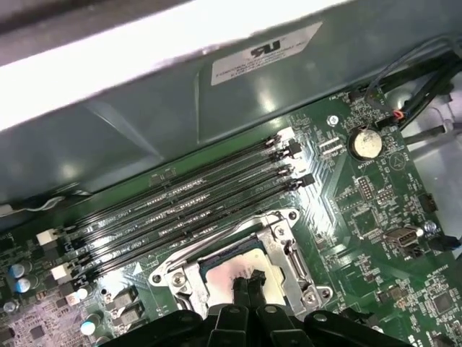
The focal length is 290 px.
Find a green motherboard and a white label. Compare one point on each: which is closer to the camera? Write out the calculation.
Green motherboard: at (321, 160), depth ~ 19.4 cm
White label: at (281, 47), depth ~ 7.7 cm
Depths: 7.7 < 19.4
Closer to the camera: white label
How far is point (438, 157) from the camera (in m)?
0.220
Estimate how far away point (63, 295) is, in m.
0.155
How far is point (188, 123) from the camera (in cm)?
11.6
